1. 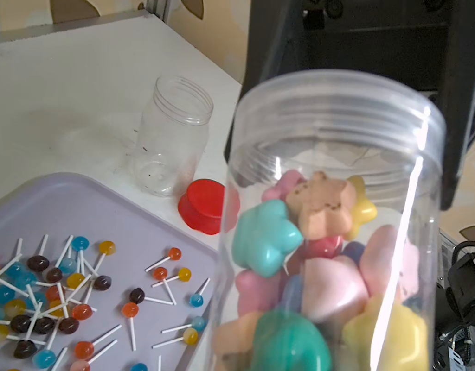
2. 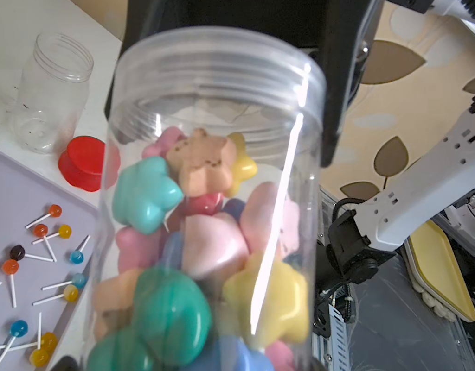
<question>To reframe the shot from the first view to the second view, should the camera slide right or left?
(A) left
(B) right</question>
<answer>B</answer>
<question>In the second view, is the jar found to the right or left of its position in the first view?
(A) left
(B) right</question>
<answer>A</answer>
